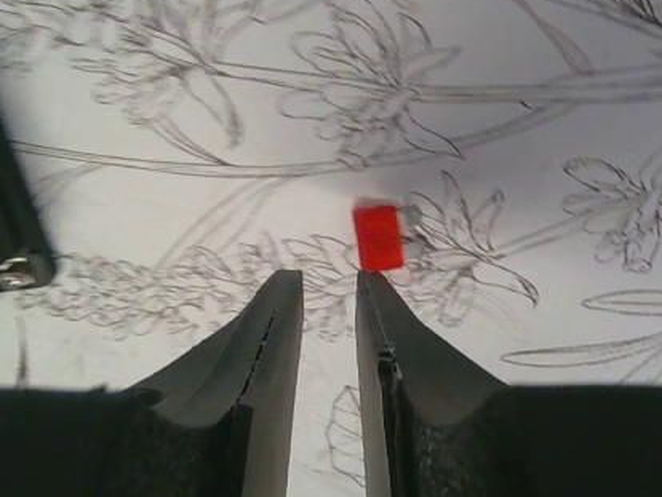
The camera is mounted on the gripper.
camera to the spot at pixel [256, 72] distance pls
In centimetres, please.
16 centimetres
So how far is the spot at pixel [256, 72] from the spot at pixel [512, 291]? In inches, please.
4 inches
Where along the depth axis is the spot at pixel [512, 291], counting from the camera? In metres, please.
0.18 metres
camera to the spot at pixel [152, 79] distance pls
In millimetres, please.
164 millimetres
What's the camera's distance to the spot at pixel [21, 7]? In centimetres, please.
16 centimetres
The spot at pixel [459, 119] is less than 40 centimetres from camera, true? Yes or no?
yes
